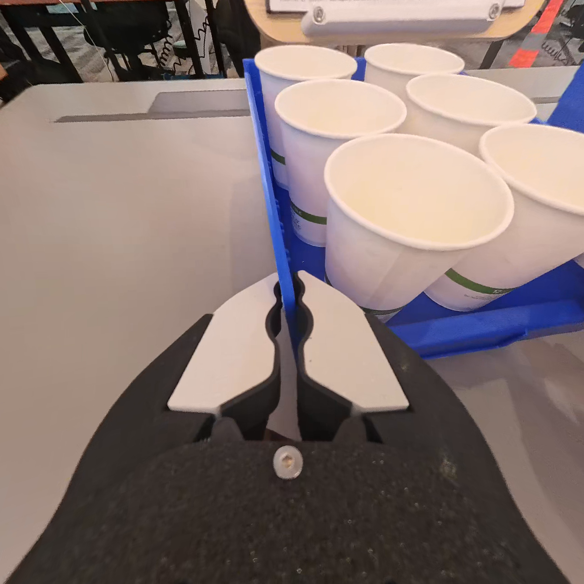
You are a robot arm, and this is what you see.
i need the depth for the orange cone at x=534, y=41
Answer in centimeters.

119.9 cm.

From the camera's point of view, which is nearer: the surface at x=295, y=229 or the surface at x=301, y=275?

The surface at x=301, y=275.

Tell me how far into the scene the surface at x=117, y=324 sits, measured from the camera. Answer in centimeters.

21.0 cm.

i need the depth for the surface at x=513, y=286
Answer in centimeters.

16.4 cm.

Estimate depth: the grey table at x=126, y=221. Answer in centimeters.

28.1 cm.

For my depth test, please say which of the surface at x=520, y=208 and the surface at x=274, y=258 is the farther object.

The surface at x=274, y=258.

